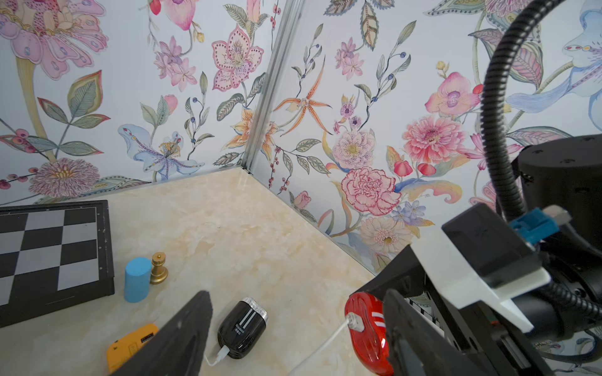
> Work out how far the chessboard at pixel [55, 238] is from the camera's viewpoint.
Approx. 29.7 cm.
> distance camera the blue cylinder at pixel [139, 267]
Approx. 29.1 cm.
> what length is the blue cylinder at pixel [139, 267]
Approx. 6.3 cm.
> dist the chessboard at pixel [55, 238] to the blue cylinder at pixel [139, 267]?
Approx. 12.9 cm.
